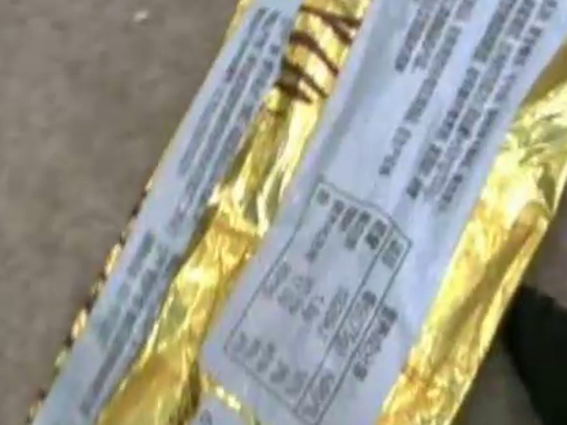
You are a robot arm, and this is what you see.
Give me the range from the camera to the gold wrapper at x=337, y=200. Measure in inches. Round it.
Estimated at 5 inches.

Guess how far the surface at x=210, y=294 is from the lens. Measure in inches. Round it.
Estimated at 5 inches.

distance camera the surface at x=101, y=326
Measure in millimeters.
Looks like 139 millimeters.

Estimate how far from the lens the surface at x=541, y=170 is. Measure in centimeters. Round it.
It's roughly 13 centimeters from the lens.

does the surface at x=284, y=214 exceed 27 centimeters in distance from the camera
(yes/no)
No.

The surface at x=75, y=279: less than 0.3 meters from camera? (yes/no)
Yes.

